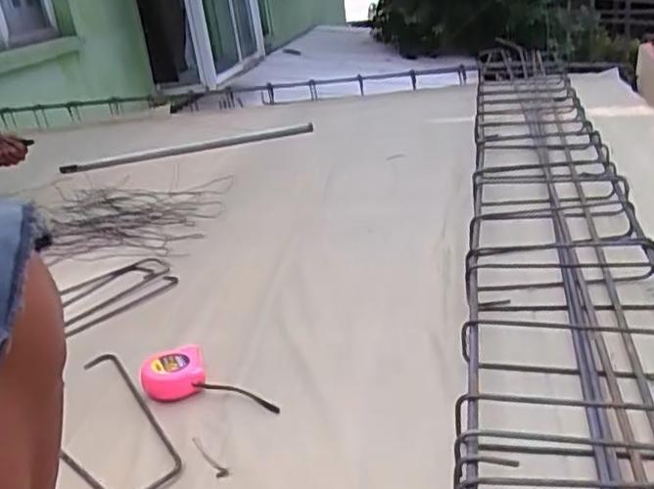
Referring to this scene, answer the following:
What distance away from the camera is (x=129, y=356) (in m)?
1.178

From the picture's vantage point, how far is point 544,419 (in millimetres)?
777

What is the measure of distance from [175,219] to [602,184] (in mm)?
1026

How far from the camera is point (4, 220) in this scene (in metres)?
0.345

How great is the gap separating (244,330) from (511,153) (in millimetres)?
1147

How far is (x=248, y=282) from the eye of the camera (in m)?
1.303

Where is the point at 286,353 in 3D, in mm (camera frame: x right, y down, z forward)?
(-67, 179, 1116)

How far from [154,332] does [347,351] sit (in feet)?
1.187

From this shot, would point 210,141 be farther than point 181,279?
Yes

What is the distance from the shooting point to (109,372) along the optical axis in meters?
1.086

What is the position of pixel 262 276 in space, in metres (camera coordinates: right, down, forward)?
(-0.124, 0.062, 1.317)

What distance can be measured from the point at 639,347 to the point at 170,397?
0.656 metres

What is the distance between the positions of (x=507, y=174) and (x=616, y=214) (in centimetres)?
32.0

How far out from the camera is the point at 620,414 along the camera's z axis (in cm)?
76.5

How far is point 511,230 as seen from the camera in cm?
148.9

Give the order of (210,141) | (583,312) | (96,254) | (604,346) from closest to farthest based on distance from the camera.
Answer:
1. (604,346)
2. (583,312)
3. (96,254)
4. (210,141)

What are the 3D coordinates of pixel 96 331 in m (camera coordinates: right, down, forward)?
(-0.424, 0.159, 1.252)

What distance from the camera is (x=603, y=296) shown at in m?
1.157

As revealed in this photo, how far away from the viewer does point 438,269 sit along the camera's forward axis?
4.354ft

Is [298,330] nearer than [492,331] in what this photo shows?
No

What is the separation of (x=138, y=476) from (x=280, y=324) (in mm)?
419

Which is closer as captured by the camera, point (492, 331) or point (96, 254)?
point (492, 331)

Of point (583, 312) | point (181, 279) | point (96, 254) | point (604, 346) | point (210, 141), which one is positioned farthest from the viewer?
point (210, 141)
